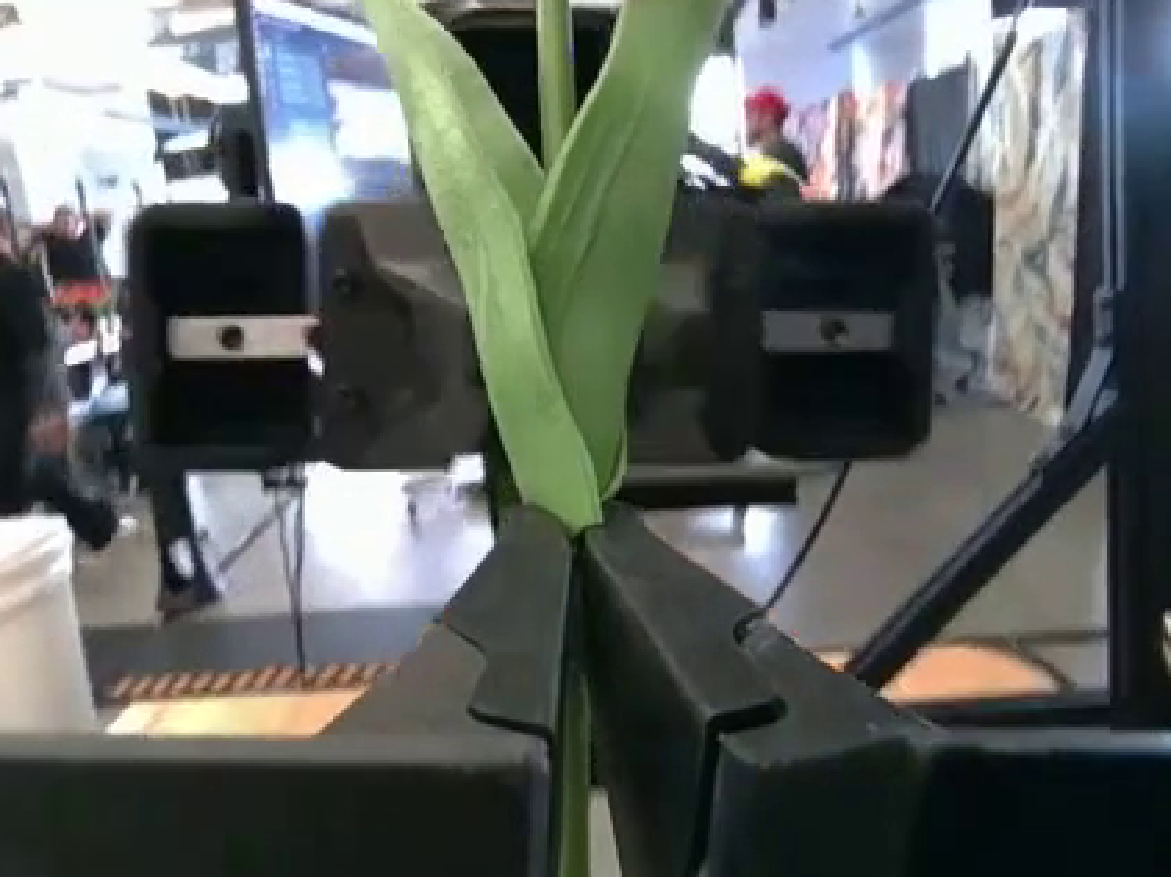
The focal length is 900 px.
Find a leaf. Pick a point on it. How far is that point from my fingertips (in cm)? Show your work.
Where the fingertips would meet: at (579, 562), depth ≈ 11.0 cm
Leaf: at (603, 217), depth ≈ 11.0 cm
Forward = object depth - fingertip depth = 11.0 - 11.0 = 0.0 cm
Right of the fingertips ≈ 0.3 cm
Down from the fingertips ≈ -4.2 cm
Straight-line distance = √(forward² + right² + down²) = √(0.0² + 0.3² + (-4.2)²) = 4.2 cm
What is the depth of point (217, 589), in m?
3.28
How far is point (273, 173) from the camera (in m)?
1.09
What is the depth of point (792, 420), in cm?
21.9
